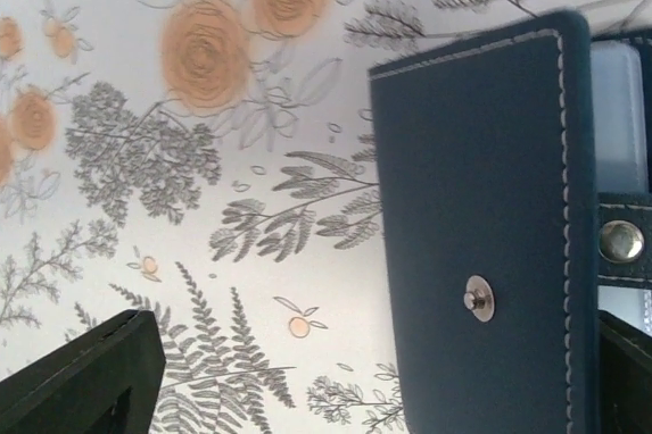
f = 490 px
[request] A hand reaching in from which edge of the photo is less likely to knock the round metal snap stud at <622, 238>, left or right?
[reply] left
[request] In a selfie-style mirrored version of this photo, is the card holder at <508, 235> on the left side?
[reply] yes
